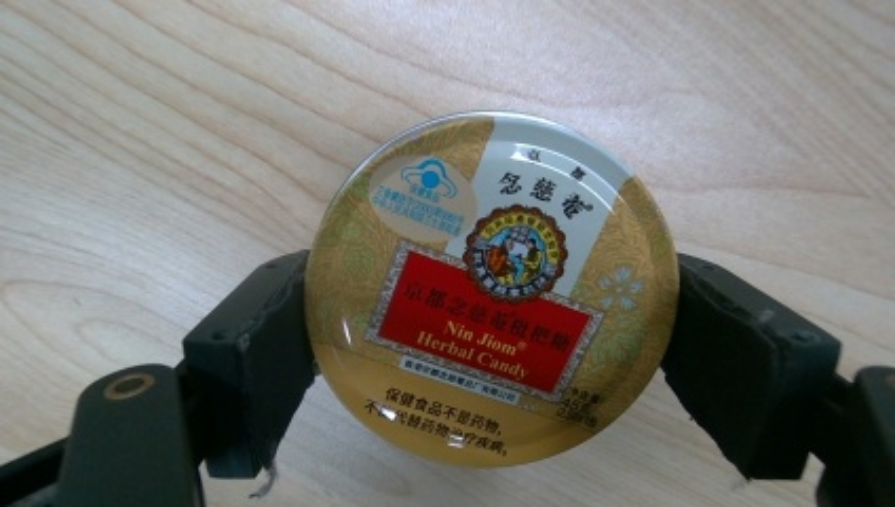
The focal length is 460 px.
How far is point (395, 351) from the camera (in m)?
0.075
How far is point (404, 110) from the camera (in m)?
0.112
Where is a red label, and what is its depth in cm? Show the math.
Position in the image: (513, 341)
Endpoints: (392, 292), (571, 357)
Apparent size = sqrt((571 - 392)^2 + (357 - 292)^2) = 190 px
Physical size: about 3.1 cm
Distance = focal length * physical size / apparent size = 460 * 3.1 / 190 = 7.5 cm
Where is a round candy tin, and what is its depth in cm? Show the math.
Position in the image: (492, 279)
Endpoints: (307, 289), (676, 289)
Apparent size = 676 - 307 = 369 px
Physical size: about 6.0 cm
Distance = focal length * physical size / apparent size = 460 * 6.0 / 369 = 7.5 cm
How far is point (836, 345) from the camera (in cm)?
6.1
